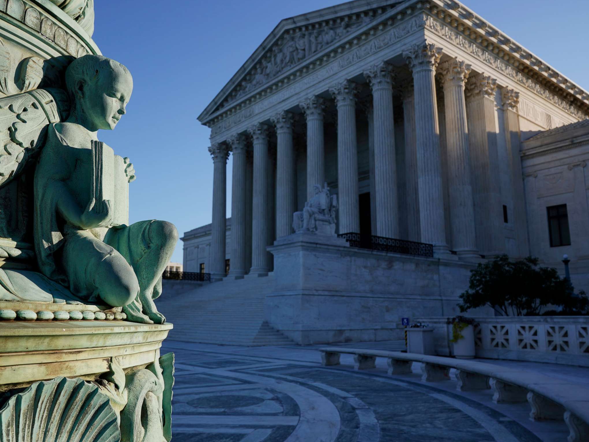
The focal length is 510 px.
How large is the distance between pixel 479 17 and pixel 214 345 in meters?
24.2

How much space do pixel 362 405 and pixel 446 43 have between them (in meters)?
25.7

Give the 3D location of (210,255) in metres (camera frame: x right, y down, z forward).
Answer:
(-6.97, 2.83, 41.66)

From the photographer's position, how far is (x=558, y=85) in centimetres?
3746

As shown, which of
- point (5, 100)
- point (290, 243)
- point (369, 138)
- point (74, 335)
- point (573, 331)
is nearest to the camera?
point (74, 335)

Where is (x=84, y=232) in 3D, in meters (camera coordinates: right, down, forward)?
(-1.19, 0.07, 2.83)

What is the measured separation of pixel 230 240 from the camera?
42177 mm

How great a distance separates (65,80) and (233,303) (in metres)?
23.3

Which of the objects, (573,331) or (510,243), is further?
(510,243)

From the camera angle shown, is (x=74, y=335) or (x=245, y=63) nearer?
(x=74, y=335)

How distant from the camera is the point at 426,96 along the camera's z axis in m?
27.1

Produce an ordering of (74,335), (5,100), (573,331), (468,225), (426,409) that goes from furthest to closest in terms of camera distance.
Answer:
(468,225) > (573,331) > (426,409) > (5,100) > (74,335)

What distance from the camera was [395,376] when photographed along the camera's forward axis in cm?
994

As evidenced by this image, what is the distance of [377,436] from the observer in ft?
16.8

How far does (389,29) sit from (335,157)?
12424mm

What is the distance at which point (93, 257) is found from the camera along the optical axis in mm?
2644

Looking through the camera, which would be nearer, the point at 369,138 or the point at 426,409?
the point at 426,409

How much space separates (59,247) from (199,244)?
175 ft

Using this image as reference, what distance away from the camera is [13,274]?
242 centimetres

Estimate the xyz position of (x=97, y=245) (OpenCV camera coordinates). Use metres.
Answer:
(-1.07, 0.13, 2.71)

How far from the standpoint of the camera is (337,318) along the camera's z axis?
21.4 m

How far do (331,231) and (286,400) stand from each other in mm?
15652

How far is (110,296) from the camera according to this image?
2.61m
